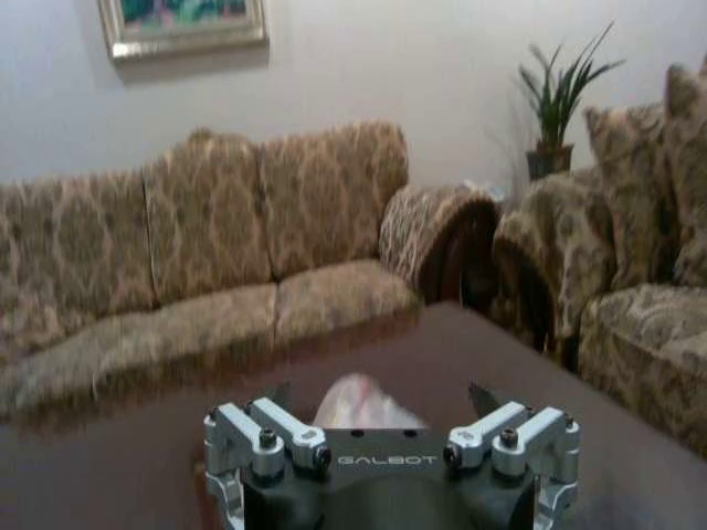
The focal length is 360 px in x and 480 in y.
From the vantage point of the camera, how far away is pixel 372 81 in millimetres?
2079

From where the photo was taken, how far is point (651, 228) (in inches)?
36.92

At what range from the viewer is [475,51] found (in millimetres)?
2167

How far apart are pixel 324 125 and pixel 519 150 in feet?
4.16

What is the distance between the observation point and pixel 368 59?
2057mm

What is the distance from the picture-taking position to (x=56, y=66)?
1.78 m

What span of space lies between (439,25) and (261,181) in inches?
49.90

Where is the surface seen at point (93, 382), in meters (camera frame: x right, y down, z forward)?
(-0.813, 0.258, 1.112)

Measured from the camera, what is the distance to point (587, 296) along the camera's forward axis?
0.99 metres

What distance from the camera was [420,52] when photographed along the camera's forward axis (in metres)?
2.11

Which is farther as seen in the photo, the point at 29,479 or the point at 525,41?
the point at 525,41

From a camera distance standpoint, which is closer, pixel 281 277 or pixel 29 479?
pixel 29 479

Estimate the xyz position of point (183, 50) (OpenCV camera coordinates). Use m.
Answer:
(-0.893, -0.870, 1.869)

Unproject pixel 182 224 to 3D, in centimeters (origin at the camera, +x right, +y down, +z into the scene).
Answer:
(-80.3, -16.6, 167.5)

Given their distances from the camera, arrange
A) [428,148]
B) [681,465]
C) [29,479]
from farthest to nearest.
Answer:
[428,148], [29,479], [681,465]

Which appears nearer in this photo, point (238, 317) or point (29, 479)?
point (29, 479)

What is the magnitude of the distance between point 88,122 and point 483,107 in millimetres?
2206

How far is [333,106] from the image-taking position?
2.06m

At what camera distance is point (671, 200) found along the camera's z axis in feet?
3.05

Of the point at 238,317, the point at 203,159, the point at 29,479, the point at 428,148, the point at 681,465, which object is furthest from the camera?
the point at 428,148

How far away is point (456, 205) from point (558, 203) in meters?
0.32

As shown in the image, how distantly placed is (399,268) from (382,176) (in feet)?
1.65

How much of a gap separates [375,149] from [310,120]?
465 mm
